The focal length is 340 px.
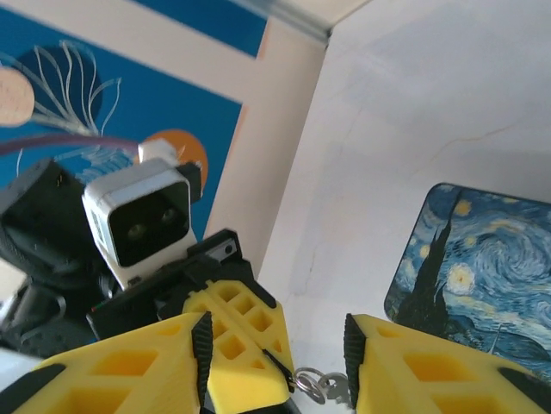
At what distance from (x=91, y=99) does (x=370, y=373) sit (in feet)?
2.460

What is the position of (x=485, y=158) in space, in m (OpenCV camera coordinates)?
(0.216, -0.048, 0.339)

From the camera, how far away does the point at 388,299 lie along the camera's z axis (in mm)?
305

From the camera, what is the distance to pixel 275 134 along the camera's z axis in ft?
2.687

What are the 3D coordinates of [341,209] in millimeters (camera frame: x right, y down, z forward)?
(110, 6, 541)

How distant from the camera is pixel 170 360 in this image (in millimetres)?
66

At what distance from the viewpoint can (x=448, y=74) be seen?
41.2cm

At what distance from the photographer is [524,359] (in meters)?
0.200

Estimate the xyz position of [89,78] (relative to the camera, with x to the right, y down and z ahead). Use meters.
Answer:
(-0.362, -0.251, 0.662)

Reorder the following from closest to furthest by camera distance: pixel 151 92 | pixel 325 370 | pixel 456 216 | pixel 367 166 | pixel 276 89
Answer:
1. pixel 456 216
2. pixel 325 370
3. pixel 367 166
4. pixel 151 92
5. pixel 276 89

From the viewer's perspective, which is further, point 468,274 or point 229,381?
point 468,274

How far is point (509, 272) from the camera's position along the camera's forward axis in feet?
0.721

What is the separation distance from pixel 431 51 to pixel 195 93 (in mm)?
482

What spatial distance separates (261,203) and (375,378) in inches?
29.87

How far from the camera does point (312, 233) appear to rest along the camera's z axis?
60.1cm

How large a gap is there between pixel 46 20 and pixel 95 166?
0.915 ft

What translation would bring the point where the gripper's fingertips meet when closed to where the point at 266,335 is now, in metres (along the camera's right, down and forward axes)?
(-0.005, 0.028, 0.068)

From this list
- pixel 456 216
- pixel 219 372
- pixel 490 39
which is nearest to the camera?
pixel 219 372

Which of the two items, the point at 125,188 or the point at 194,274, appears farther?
the point at 194,274

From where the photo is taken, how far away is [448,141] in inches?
15.19

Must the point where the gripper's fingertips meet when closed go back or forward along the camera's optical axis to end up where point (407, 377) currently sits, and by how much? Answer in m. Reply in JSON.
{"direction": "back", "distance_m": 0.033}

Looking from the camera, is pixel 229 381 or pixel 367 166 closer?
pixel 229 381

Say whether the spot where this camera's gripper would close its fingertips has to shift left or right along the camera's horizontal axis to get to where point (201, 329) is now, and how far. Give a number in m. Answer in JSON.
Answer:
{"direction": "left", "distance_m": 0.019}

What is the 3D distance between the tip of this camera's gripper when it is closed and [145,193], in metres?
0.091

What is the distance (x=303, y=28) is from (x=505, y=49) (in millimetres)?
540

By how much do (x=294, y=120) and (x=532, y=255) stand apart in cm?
67.6

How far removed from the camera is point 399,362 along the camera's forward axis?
0.065 meters
